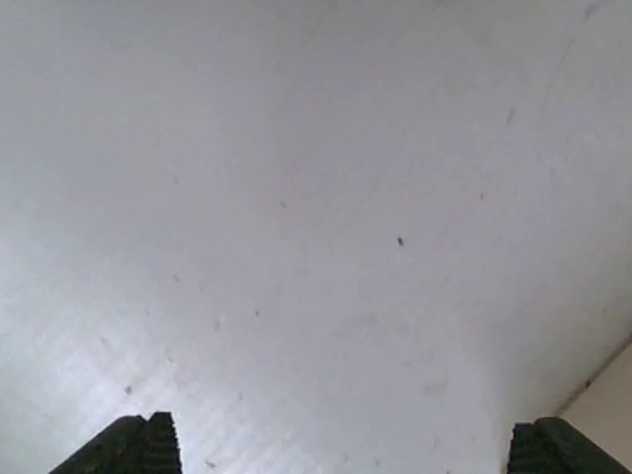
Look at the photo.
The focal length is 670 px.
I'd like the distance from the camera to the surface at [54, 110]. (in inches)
7 inches.
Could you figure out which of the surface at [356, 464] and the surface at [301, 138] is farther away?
The surface at [356, 464].
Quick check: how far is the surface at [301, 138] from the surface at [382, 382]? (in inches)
3 inches.
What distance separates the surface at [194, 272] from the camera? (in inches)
8 inches.
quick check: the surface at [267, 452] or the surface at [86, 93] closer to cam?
The surface at [86, 93].
